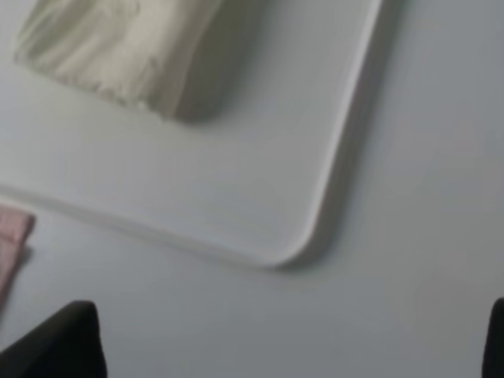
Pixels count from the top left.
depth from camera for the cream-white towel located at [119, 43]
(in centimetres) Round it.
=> 36 centimetres.
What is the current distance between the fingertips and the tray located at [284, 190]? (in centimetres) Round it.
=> 23 centimetres.
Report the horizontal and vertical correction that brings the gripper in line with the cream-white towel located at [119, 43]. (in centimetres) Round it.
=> Left: 10 centimetres and up: 2 centimetres.
